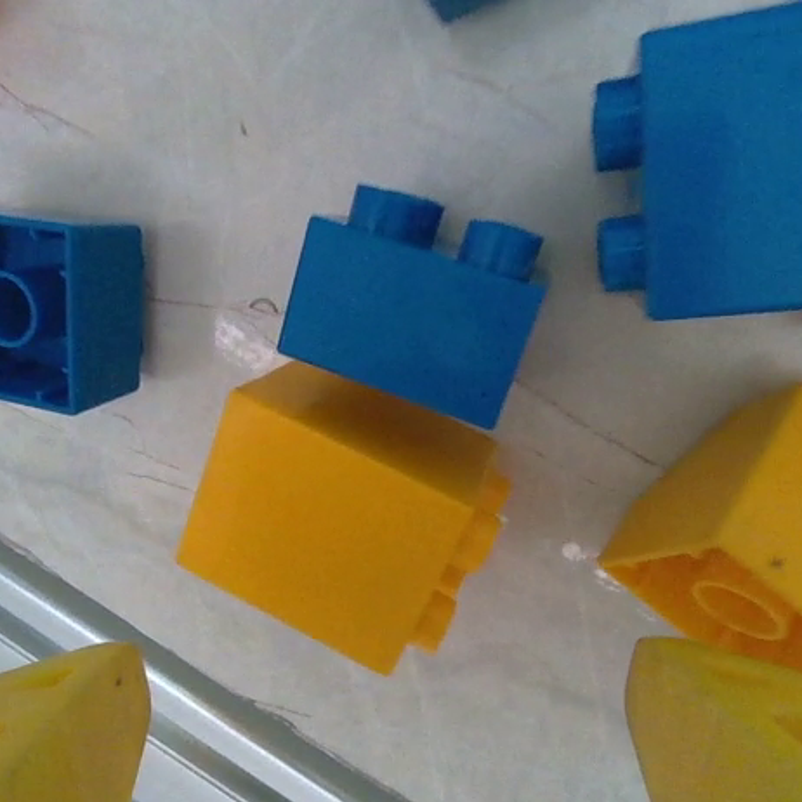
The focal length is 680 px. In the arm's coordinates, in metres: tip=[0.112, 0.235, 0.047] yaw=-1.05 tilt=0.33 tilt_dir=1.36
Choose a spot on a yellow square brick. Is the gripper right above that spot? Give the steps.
Yellow square brick: pixel (339, 511)
Where the gripper would land: (399, 640)
Error right in the image ≈ -0.008 m
Error up in the image ≈ 0.020 m
Image right, in the arm's axes = (cos(yaw), sin(yaw)) = (cos(-1.05), sin(-1.05)) = (0.498, -0.867)
Image up, in the arm's axes = (-sin(yaw), cos(yaw)) = (0.867, 0.498)
Move = error right × image right + error up × image up = -0.008 × (0.498, -0.867) + 0.020 × (0.867, 0.498) = (0.013, 0.017) m
New position = tip + move = (0.112, 0.235) + (0.013, 0.017) = (0.125, 0.252) m
Length of the move = √(0.013² + 0.017²) = 0.021 m
Lined up (within 0.02 m)? 0.021 ≥ 0.02, so no
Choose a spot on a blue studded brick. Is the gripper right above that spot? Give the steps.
Blue studded brick: pixel (408, 332)
Where the gripper would land: (399, 640)
Error right in the image ≈ 0.002 m
Error up in the image ≈ 0.046 m
Image right, in the arm's axes = (cos(yaw), sin(yaw)) = (cos(-1.05), sin(-1.05)) = (0.498, -0.867)
Image up, in the arm's axes = (-sin(yaw), cos(yaw)) = (0.867, 0.498)
Move = error right × image right + error up × image up = 0.002 × (0.498, -0.867) + 0.046 × (0.867, 0.498) = (0.041, 0.021) m
New position = tip + move = (0.112, 0.235) + (0.041, 0.021) = (0.153, 0.256) m
Length of the move = √(0.041² + 0.021²) = 0.046 m
Lined up (within 0.02 m)? 0.046 ≥ 0.02, so no
